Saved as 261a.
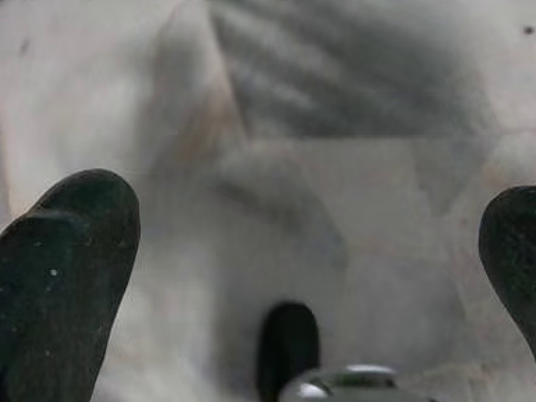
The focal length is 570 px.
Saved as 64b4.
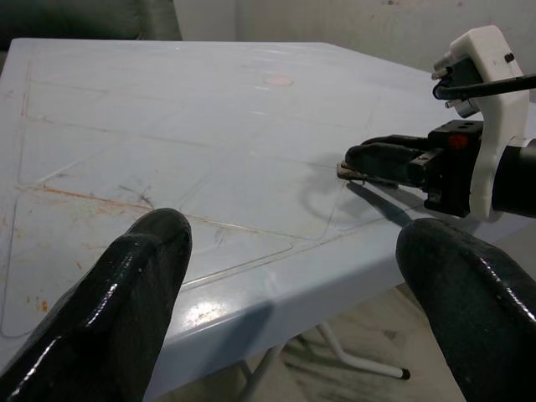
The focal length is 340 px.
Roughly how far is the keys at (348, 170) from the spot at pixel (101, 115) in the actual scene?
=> Roughly 11.0 in in a straight line.
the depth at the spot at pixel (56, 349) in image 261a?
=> 2.7 in.
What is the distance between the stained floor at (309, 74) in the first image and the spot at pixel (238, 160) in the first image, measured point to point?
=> My estimate is 5.7 in.
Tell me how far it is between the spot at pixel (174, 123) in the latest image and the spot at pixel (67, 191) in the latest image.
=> About 6.0 in apart.
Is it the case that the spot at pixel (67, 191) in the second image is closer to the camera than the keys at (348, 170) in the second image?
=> Yes.
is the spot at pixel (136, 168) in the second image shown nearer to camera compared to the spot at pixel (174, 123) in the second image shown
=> Yes.
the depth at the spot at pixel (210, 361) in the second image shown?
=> Roughly 7.0 in from the viewpoint.
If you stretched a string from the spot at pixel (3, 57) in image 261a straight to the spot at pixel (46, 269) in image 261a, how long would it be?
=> About 28.9 in, straight-line.
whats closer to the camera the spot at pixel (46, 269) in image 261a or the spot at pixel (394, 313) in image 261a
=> The nearer one is the spot at pixel (46, 269) in image 261a.
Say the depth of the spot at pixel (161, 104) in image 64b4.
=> Its depth is about 16.8 in.
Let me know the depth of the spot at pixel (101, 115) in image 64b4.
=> Close to 15.1 in.
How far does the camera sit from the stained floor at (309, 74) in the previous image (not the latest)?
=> 28.0 in from the camera.
